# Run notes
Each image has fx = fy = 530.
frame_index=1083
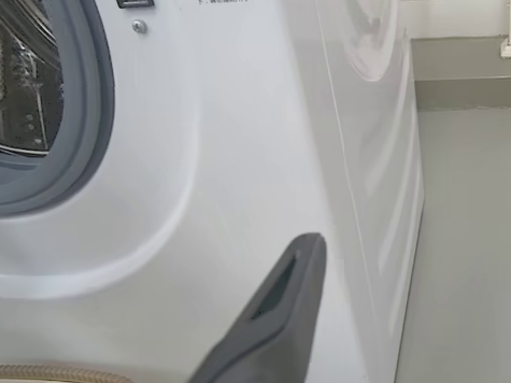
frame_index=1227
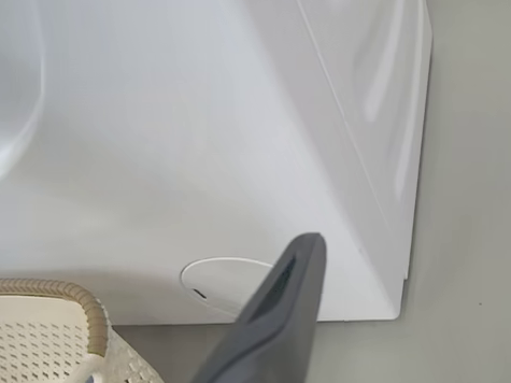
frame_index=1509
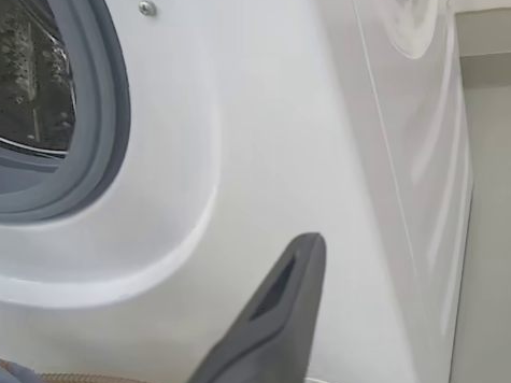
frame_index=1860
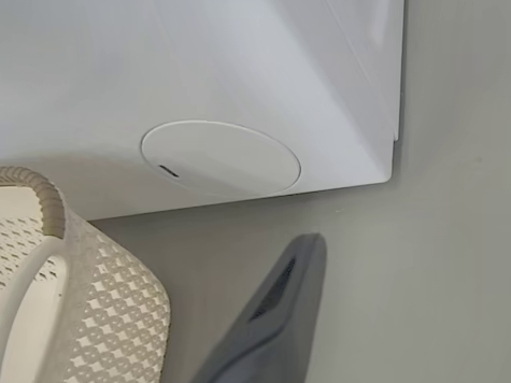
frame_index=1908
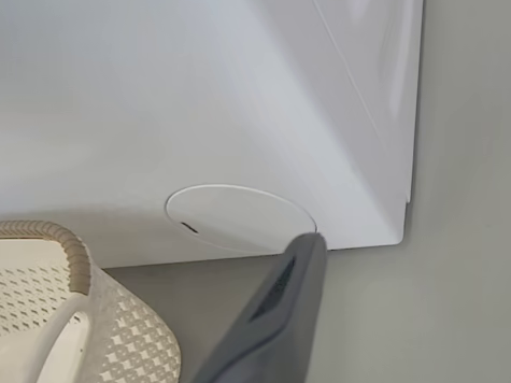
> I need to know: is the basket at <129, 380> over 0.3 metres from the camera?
Yes
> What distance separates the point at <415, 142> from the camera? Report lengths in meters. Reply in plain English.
In this image, the depth of the point at <415, 142> is roughly 0.464 metres.
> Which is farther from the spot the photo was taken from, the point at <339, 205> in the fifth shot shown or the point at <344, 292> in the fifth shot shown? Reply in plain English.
Of the point at <339, 205> in the fifth shot shown and the point at <344, 292> in the fifth shot shown, the camera is farther from the point at <344, 292> in the fifth shot shown.
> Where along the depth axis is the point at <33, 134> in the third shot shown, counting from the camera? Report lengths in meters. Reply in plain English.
From where the picture was taken, the point at <33, 134> in the third shot shown is about 0.665 metres away.
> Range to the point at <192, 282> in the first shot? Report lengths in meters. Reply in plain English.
The point at <192, 282> in the first shot appears at a camera distance of 0.448 metres.
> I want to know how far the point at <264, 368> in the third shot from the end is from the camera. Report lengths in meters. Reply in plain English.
The point at <264, 368> in the third shot from the end sits 0.074 metres from the camera.
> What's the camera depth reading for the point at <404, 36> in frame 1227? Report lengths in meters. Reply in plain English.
The distance from the camera to the point at <404, 36> in frame 1227 is 0.485 metres.
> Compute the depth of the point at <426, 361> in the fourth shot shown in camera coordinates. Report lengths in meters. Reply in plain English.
The point at <426, 361> in the fourth shot shown lies at roughly 0.330 metres from the camera.
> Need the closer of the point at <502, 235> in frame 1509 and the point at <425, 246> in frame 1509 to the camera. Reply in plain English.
In the comparison between the point at <502, 235> in frame 1509 and the point at <425, 246> in frame 1509, the closer to the camera is the point at <425, 246> in frame 1509.
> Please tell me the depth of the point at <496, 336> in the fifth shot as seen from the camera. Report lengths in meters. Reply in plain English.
Looking through the camera, the point at <496, 336> in the fifth shot is about 0.341 metres away.
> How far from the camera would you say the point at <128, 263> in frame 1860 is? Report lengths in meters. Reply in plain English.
In camera coordinates, the point at <128, 263> in frame 1860 has a depth of 0.420 metres.
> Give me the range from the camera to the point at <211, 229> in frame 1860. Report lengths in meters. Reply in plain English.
Looking through the camera, the point at <211, 229> in frame 1860 is about 0.481 metres away.
